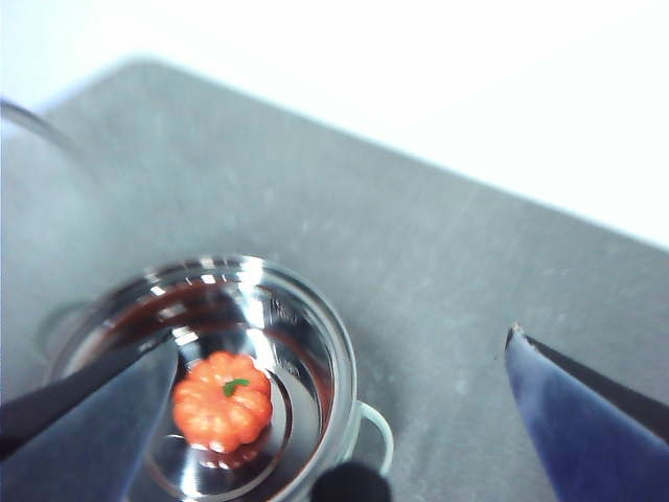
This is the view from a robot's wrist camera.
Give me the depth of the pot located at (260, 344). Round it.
Somewhere near 47 cm.
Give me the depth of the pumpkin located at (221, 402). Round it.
Somewhere near 37 cm.
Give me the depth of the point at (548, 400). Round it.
Somewhere near 11 cm.
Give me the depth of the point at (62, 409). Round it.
Somewhere near 8 cm.
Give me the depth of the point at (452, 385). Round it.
Somewhere near 51 cm.
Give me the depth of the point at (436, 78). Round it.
Somewhere near 66 cm.
